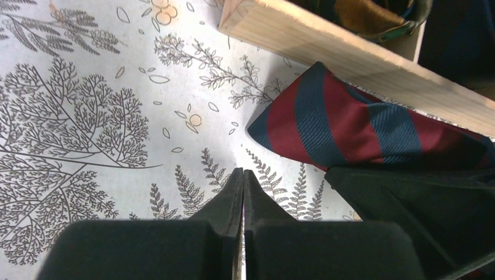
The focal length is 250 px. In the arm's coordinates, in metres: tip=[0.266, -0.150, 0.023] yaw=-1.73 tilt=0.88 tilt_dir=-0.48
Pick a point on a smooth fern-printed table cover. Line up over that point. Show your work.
Smooth fern-printed table cover: at (136, 91)
Going straight down, the gripper lands at: (234, 169)
Offset right in the image ~ -0.059 m
Offset up in the image ~ 0.048 m
Image right, in the arm's axes = (cos(yaw), sin(yaw)) = (cos(-1.73), sin(-1.73)) = (-0.159, -0.987)
Image up, in the arm's axes = (-sin(yaw), cos(yaw)) = (0.987, -0.159)
Move = offset right * image right + offset up * image up = -0.059 * (-0.159, -0.987) + 0.048 * (0.987, -0.159) = (0.057, 0.051) m
Goal = tip + move = (0.266, -0.150) + (0.057, 0.051) = (0.323, -0.099) m
Distance to move = sqrt(0.057**2 + 0.051**2) = 0.076 m
Lined up already (within 0.02 m)? 0.076 >= 0.02, so no
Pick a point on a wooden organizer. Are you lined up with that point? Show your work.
Wooden organizer: at (270, 23)
Going straight down, the gripper lands at: (234, 169)
Offset right in the image ~ 0.007 m
Offset up in the image ~ 0.082 m
Image right, in the arm's axes = (cos(yaw), sin(yaw)) = (cos(-1.73), sin(-1.73)) = (-0.159, -0.987)
Image up, in the arm's axes = (-sin(yaw), cos(yaw)) = (0.987, -0.159)
Move = offset right * image right + offset up * image up = 0.007 * (-0.159, -0.987) + 0.082 * (0.987, -0.159) = (0.080, -0.020) m
Goal = tip + move = (0.266, -0.150) + (0.080, -0.020) = (0.346, -0.170) m
Distance to move = sqrt(0.080**2 + (-0.020)**2) = 0.082 m
Lined up (within 0.02 m)? 0.082 >= 0.02, so no
